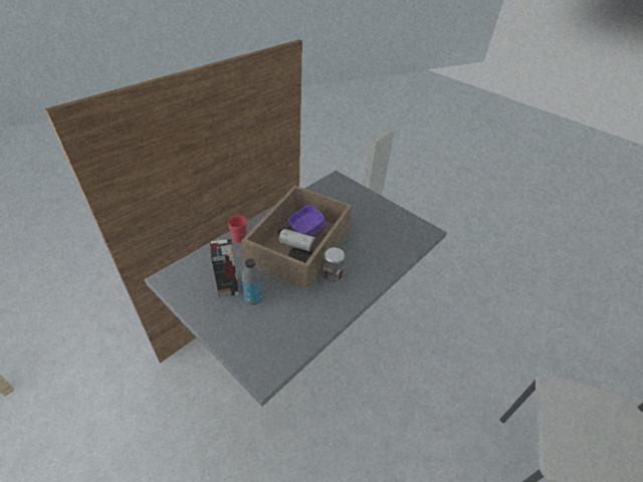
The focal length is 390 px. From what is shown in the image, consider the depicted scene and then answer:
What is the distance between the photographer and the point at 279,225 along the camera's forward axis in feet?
5.28

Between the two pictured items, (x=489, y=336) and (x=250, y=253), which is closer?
(x=250, y=253)

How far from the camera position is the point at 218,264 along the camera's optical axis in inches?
48.64

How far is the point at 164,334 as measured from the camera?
2029 mm

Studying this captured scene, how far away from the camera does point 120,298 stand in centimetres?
241.6

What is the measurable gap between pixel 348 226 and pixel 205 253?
1.878 ft

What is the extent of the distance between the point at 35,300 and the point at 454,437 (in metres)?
2.48

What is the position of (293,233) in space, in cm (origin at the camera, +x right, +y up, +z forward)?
(-10.0, 2.7, 143.2)

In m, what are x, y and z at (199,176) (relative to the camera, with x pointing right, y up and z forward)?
(-0.517, 0.274, 1.671)

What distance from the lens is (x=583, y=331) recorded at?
7.953 feet

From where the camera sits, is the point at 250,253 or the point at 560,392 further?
the point at 560,392

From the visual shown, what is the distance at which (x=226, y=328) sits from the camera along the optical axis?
49.59 inches

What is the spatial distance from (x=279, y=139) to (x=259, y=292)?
2.981 feet

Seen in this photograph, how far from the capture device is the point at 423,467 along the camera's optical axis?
1824 mm

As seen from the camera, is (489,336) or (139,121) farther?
(489,336)

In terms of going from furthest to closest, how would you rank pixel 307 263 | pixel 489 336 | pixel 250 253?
pixel 489 336
pixel 250 253
pixel 307 263

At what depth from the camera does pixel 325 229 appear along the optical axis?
1.62 metres

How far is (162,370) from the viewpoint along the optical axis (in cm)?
209.8

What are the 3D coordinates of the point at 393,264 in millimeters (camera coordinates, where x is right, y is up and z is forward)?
(273, -90, 1504)

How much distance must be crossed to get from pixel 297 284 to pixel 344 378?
3.131ft

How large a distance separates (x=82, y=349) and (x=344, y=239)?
5.317 ft

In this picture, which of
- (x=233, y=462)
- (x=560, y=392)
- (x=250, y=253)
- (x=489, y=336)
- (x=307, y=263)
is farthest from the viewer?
(x=489, y=336)

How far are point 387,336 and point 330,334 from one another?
3.766 feet
